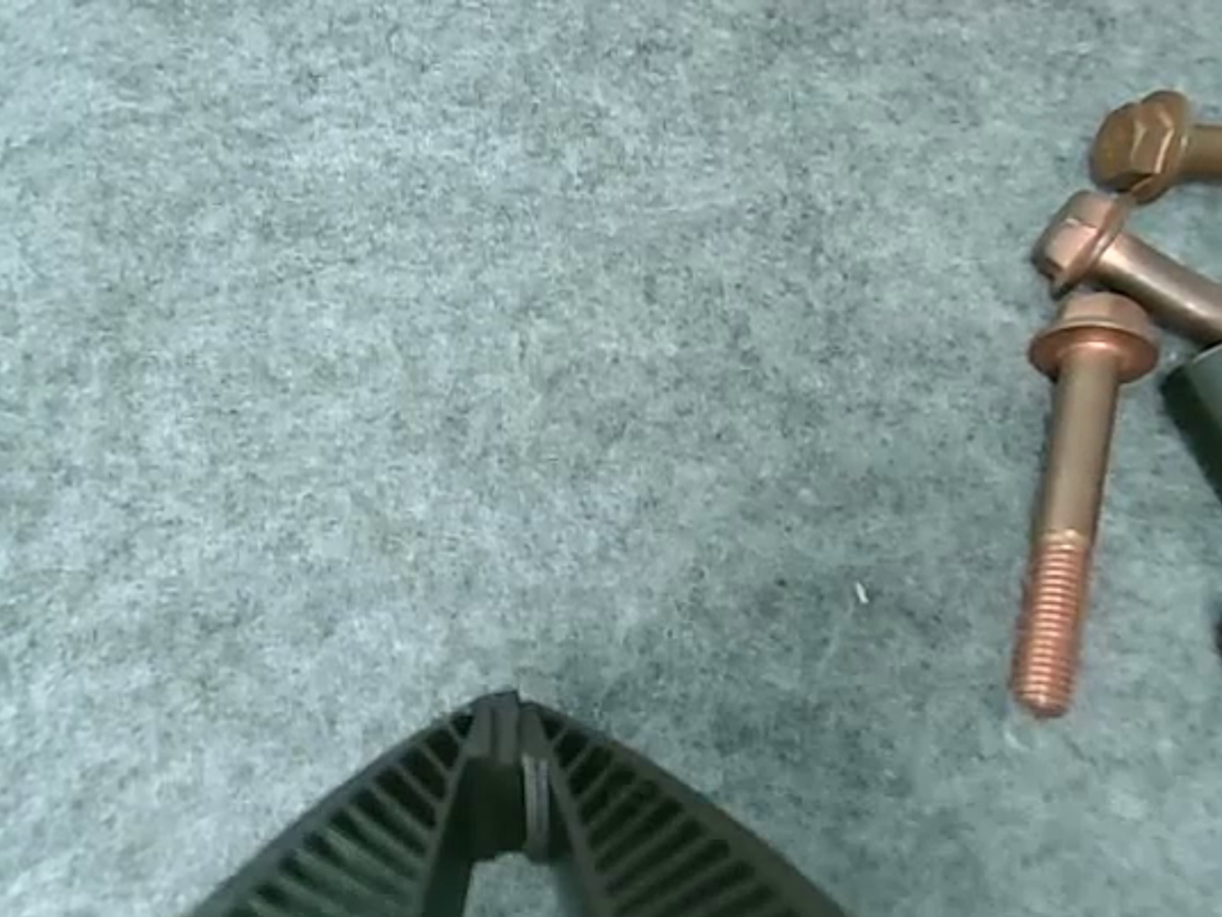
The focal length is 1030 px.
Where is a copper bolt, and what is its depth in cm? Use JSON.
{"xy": [1100, 343], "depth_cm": 18.1}
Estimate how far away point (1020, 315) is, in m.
0.199
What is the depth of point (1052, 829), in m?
0.164
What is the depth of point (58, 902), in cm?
15.6
